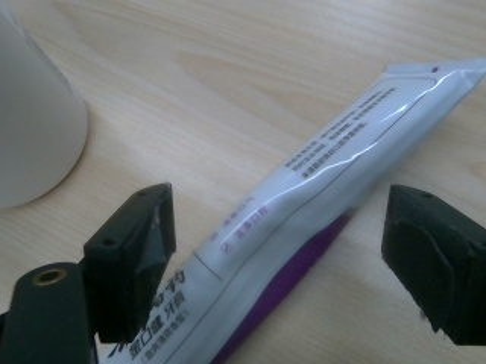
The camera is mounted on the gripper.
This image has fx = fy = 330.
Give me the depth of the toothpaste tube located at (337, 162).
Approx. 10.8 cm.
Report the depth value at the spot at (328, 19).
Approx. 16.4 cm.
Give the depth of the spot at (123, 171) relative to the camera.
Approx. 14.8 cm.
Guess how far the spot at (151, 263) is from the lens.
Approx. 7.9 cm.
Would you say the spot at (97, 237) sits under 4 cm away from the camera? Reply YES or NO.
NO.
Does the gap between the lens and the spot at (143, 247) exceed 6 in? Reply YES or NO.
NO.
